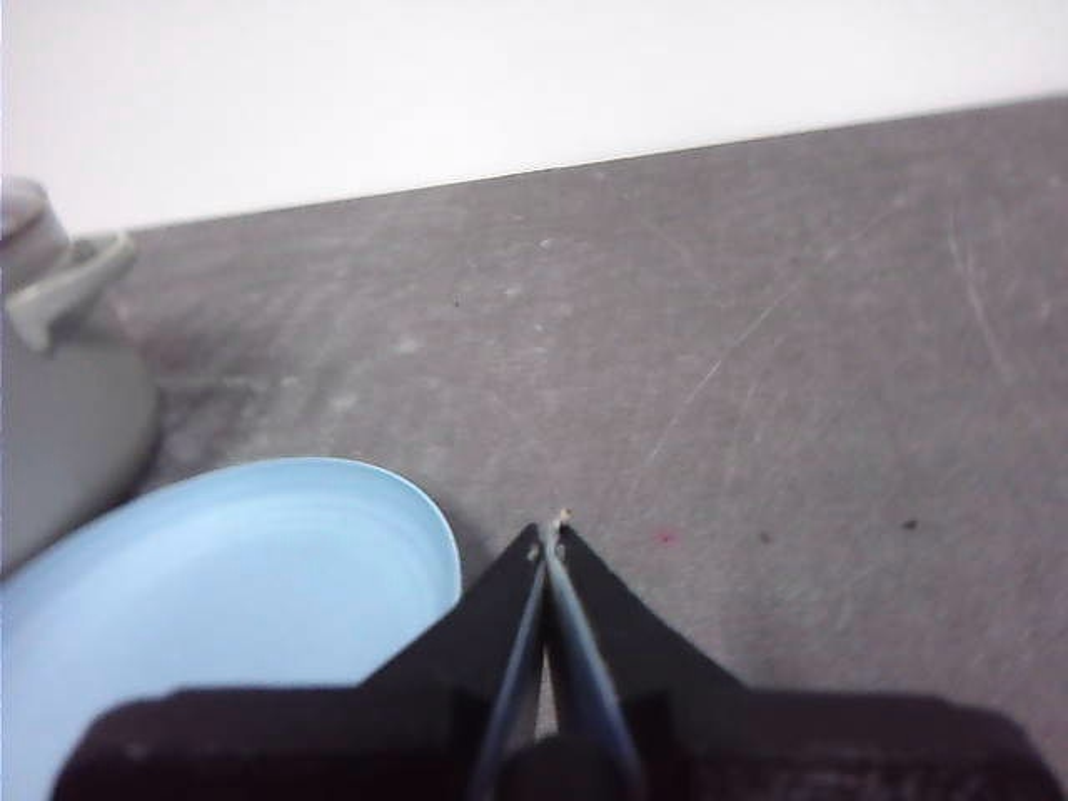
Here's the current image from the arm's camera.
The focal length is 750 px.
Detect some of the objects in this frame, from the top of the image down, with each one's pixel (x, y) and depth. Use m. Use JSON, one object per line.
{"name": "gray pot", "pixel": [79, 411], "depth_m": 0.338}
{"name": "light blue plate", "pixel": [282, 571], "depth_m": 0.316}

